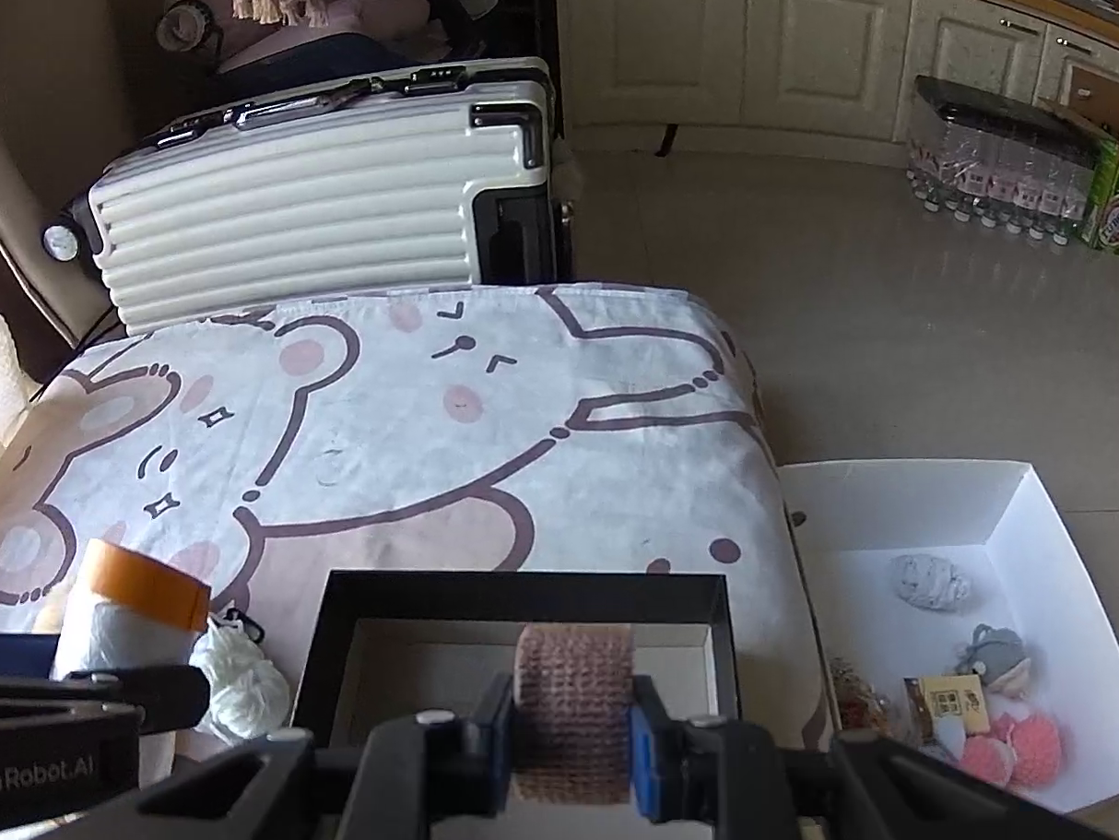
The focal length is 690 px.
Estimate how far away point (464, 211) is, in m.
0.566
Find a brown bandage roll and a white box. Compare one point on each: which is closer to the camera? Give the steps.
Brown bandage roll: pixel (574, 670), depth: about 12.8 cm
White box: pixel (989, 516), depth: about 58.2 cm
Comparison: 12.8 < 58.2
Closer: brown bandage roll
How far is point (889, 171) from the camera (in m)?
1.270
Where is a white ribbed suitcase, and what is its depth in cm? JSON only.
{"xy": [411, 175], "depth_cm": 53.5}
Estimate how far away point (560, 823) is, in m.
0.315
